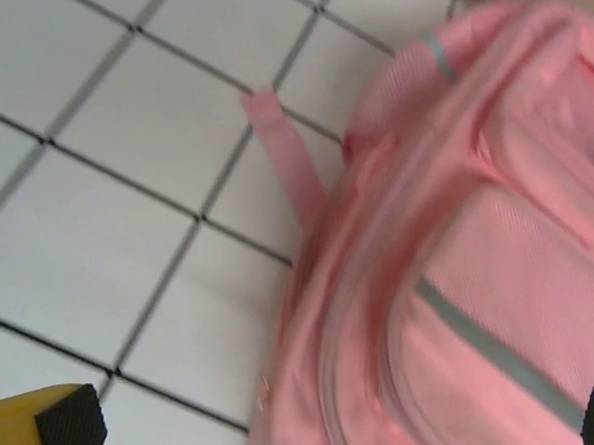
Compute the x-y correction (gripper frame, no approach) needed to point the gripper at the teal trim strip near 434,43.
right 6.5 centimetres and up 3.4 centimetres
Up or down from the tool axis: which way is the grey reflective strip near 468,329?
down
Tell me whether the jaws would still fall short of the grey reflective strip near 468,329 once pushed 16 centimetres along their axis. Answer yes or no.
no
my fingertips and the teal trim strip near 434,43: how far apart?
30.4 centimetres
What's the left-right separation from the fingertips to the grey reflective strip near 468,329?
right 5.8 centimetres
